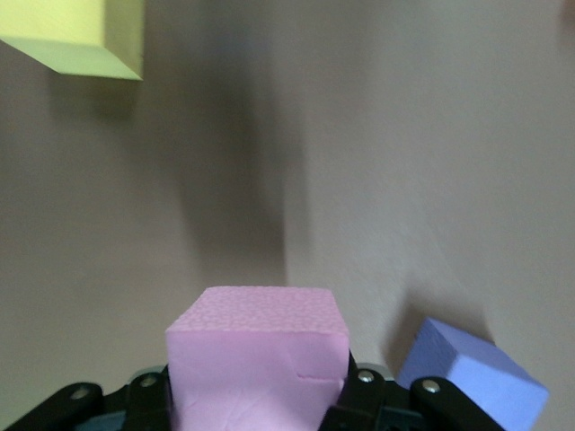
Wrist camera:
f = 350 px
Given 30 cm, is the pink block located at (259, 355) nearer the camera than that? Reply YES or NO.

YES

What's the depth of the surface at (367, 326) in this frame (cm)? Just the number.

26.3

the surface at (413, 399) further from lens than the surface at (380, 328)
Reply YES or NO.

NO

